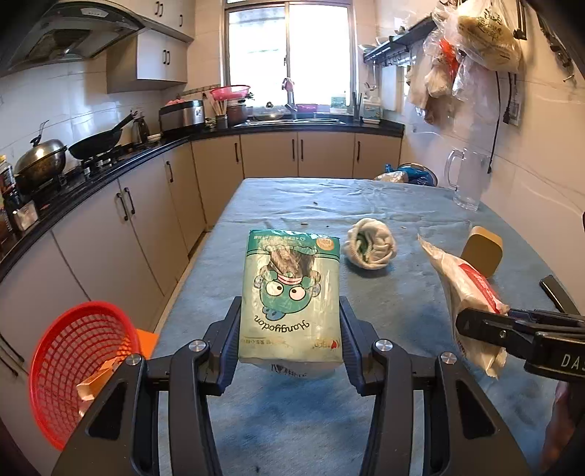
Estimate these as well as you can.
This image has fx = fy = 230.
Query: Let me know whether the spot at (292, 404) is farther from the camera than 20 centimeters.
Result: nope
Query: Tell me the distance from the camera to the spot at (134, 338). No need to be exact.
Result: approximately 17 centimeters
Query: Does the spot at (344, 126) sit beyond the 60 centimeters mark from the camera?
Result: yep
